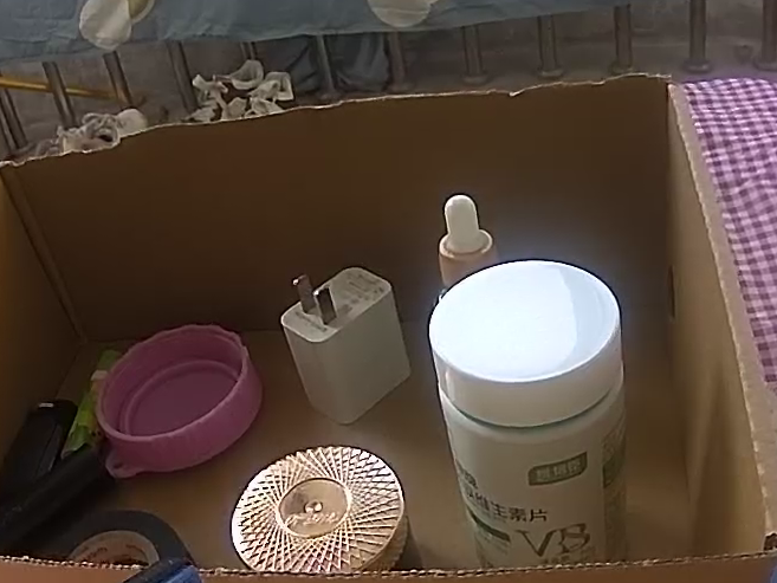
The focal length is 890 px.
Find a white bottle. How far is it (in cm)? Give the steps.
Pixel: (525, 341)
Opposite edges: (445, 418), (623, 407)
Apparent size = √((623 - 445)² + (418 - 407)²) = 178 px
Physical size ≈ 4.7 cm
Depth = focal length · physical size / apparent size = 890 · 4.7 / 178 = 23.5 cm
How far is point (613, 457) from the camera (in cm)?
24.5
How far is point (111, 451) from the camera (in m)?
0.34
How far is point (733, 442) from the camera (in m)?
0.21
